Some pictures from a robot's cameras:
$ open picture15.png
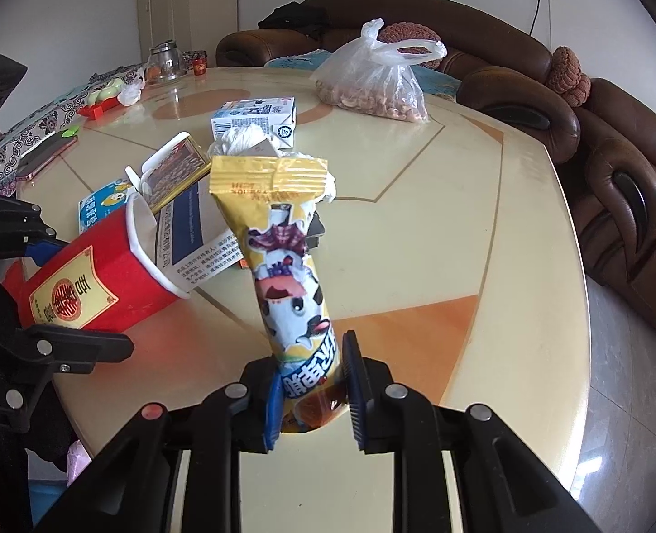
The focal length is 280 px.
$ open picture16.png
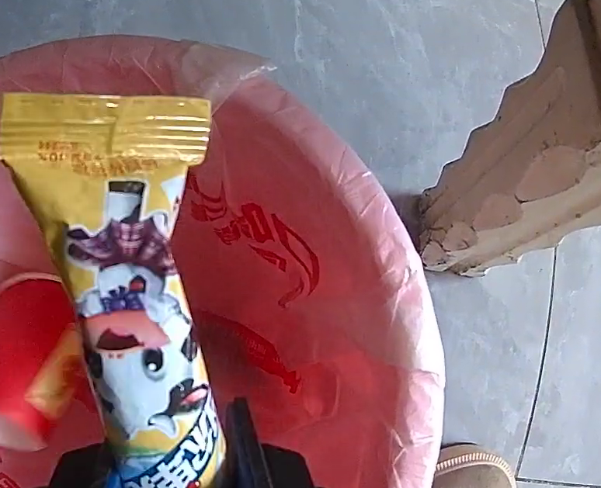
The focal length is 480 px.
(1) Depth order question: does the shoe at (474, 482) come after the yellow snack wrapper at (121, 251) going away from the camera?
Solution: Yes
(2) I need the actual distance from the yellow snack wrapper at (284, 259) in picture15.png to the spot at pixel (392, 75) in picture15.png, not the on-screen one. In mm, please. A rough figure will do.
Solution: Approx. 385 mm
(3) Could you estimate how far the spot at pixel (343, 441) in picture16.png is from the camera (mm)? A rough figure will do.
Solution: Approx. 173 mm
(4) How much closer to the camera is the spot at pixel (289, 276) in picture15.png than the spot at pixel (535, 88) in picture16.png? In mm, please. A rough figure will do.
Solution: 125 mm
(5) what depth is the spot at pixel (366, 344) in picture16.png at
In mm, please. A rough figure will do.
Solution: Approx. 149 mm
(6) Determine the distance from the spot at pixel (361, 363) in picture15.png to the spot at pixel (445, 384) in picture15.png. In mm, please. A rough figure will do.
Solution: Approx. 64 mm
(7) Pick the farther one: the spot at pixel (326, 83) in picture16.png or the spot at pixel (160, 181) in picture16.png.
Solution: The spot at pixel (326, 83) in picture16.png
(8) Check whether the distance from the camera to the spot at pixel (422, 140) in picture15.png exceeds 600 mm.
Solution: No
